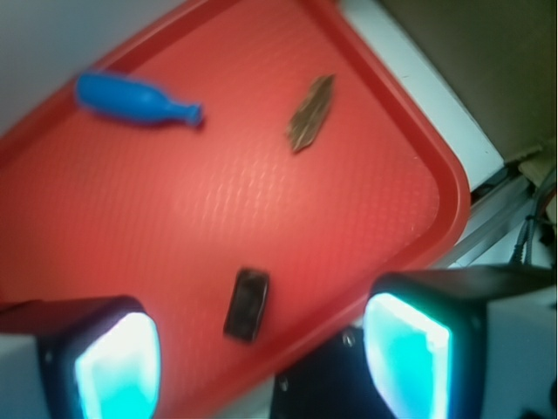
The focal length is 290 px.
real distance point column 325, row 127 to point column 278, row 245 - 11 cm
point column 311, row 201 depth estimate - 24 cm
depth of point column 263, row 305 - 19 cm
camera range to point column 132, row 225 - 24 cm
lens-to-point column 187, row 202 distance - 24 cm
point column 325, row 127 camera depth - 24 cm
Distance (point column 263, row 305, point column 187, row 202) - 11 cm
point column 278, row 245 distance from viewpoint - 23 cm
